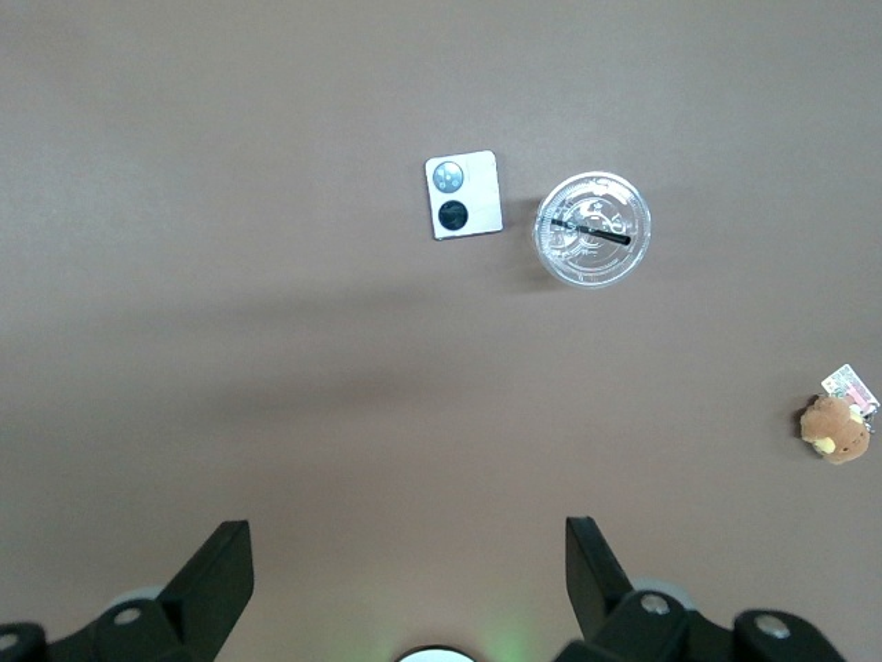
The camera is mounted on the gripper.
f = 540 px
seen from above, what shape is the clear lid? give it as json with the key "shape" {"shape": "round"}
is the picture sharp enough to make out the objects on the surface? yes, the objects look fairly sharp and are easy to make out.
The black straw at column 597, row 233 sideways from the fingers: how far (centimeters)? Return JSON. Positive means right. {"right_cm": 14.2}
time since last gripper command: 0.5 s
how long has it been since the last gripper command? 0.5 s
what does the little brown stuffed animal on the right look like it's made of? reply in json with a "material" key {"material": "plush fabric"}
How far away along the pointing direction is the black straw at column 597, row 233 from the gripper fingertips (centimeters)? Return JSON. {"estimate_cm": 29.8}
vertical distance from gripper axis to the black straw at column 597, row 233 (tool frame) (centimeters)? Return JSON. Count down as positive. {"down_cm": -11.0}
